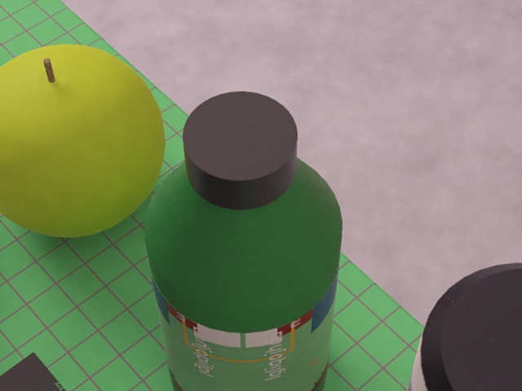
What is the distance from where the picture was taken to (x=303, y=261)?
272 mm

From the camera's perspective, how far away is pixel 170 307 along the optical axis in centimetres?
29.0

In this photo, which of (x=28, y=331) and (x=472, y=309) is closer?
(x=472, y=309)

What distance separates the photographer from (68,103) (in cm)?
35.0

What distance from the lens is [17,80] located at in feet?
1.170

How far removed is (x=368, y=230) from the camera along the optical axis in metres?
1.148

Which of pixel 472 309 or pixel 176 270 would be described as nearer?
pixel 472 309

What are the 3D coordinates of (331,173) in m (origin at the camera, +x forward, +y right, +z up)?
(1.196, 0.086, 0.026)

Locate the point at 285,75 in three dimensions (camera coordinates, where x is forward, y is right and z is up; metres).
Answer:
(1.291, 0.033, 0.159)

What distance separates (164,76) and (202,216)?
1.046 meters

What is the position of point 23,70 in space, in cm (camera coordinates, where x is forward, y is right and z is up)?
(35.9, -8.7, 4.6)

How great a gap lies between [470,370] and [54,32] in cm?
31.1

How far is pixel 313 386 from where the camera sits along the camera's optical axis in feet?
1.106

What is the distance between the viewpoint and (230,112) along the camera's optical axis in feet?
0.850

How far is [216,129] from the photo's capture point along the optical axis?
25.6 centimetres

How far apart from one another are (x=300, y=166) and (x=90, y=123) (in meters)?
0.104

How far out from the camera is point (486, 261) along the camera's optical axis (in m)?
1.122

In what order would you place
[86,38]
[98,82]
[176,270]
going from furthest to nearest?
[86,38], [98,82], [176,270]

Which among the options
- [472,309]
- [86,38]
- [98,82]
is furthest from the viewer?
[86,38]

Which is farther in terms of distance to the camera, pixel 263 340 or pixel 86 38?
pixel 86 38

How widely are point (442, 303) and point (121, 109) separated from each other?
0.168 meters

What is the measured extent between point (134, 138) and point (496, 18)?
3.551ft

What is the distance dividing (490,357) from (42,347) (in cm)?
20.3
